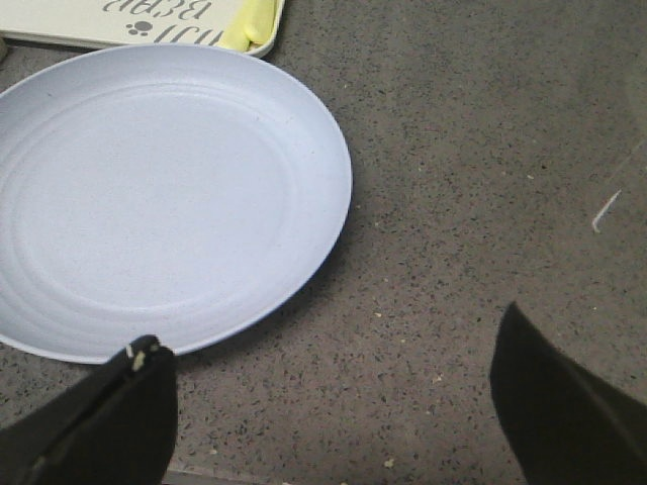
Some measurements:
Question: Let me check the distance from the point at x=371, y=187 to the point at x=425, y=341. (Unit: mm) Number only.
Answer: 107

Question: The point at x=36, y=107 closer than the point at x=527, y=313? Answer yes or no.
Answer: No

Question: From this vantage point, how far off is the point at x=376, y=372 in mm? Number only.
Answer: 250

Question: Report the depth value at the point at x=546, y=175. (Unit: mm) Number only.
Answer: 334

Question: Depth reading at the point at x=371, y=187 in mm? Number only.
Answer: 321

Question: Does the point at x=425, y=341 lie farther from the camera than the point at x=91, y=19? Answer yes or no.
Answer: No

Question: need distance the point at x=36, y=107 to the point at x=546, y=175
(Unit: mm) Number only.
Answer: 335

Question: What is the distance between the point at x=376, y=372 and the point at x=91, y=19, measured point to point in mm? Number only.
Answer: 357

